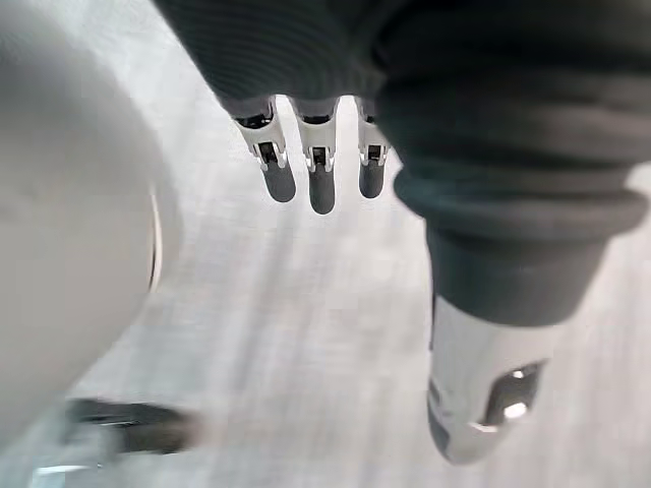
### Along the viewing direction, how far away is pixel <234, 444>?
518 mm

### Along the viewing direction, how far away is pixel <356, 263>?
642 mm

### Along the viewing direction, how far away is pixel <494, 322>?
67 mm

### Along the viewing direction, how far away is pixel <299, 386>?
571 mm

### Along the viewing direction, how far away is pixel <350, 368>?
619 mm

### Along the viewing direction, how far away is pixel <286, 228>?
582 mm

